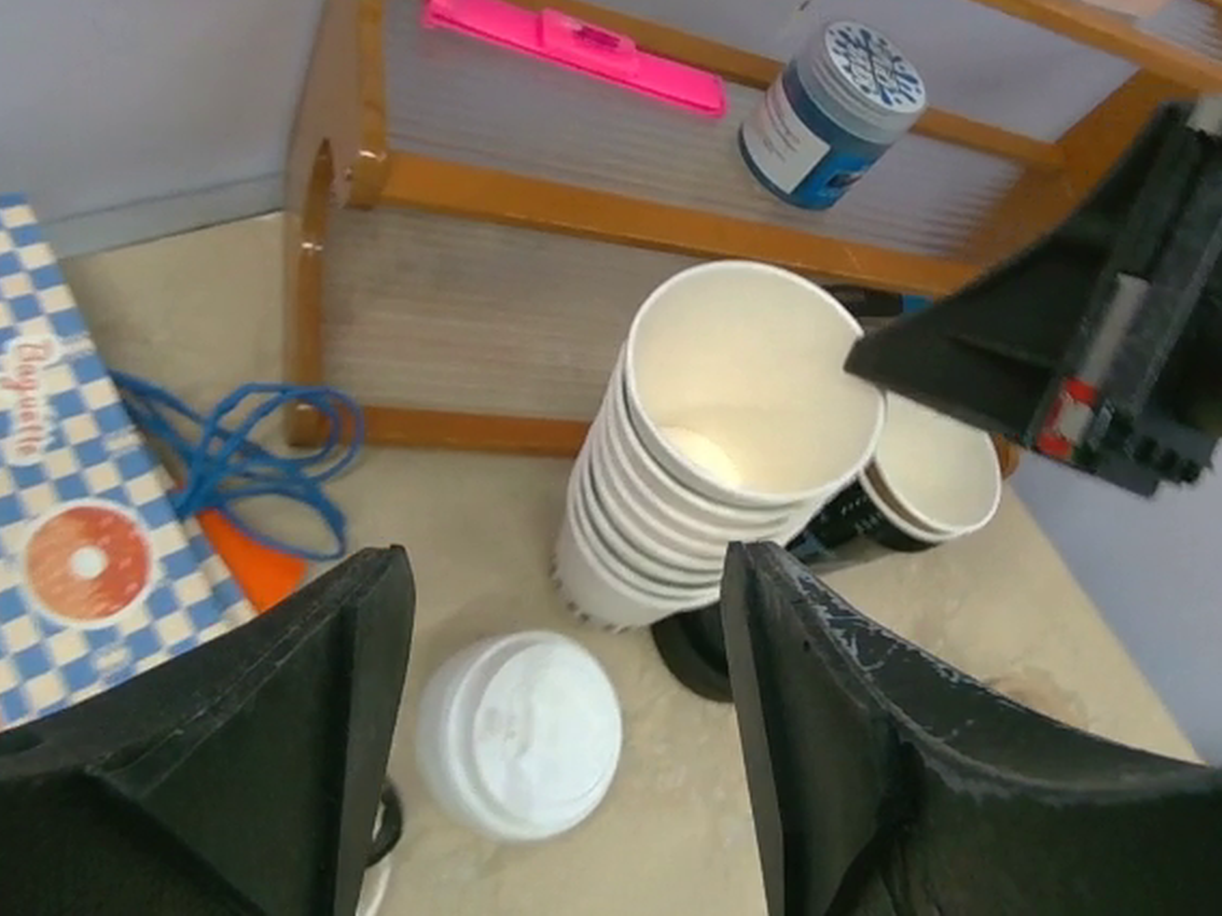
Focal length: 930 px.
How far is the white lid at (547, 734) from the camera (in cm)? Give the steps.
True size ≈ 7.5 cm
Edge pixels: (509, 811), (587, 654)
Size in pixels = √((587 - 509)² + (811 - 654)²) = 175 px
Distance from the camera = focal length × true size / size in pixels = 930 × 7.5 / 175 = 39.9 cm
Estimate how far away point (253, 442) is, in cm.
44.8
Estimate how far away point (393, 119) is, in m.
0.39
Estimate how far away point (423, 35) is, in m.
0.41
